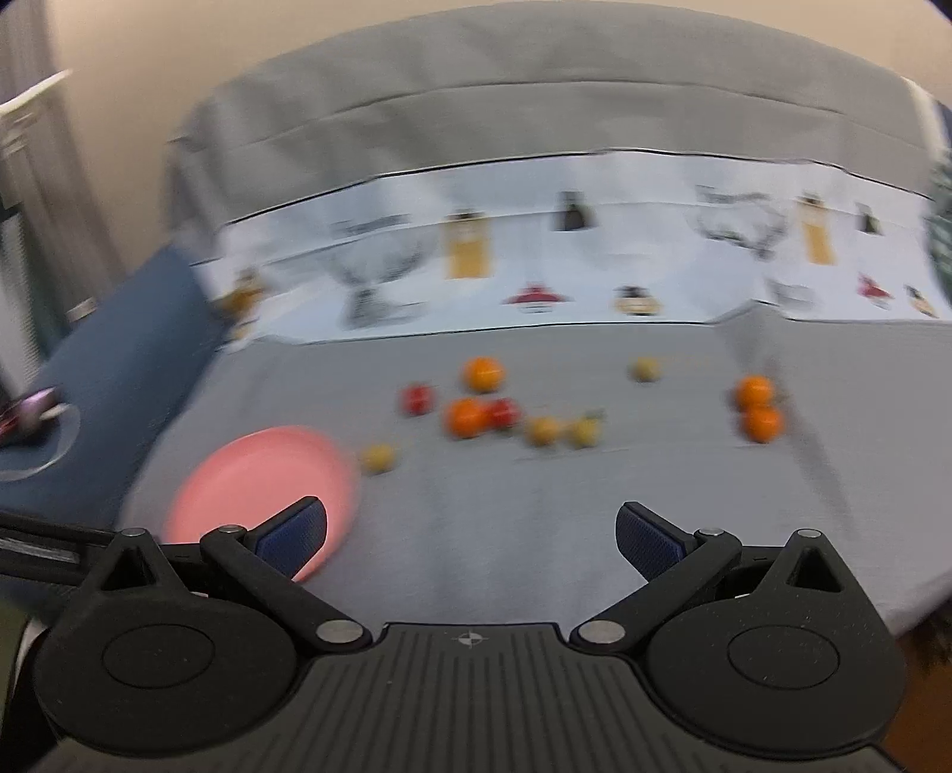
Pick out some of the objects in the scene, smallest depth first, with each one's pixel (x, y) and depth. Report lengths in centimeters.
1. orange fruit: [763, 424], 36.7 cm
2. orange fruit: [751, 391], 39.6 cm
3. yellow-green fruit: [584, 431], 40.6 cm
4. yellow-green fruit: [545, 430], 41.2 cm
5. pink plate: [247, 481], 41.6 cm
6. yellow-green fruit: [376, 459], 42.5 cm
7. orange fruit: [464, 417], 43.2 cm
8. red apple: [504, 413], 43.3 cm
9. yellow-green fruit: [645, 369], 45.9 cm
10. red apple: [417, 399], 47.5 cm
11. orange fruit: [480, 374], 47.5 cm

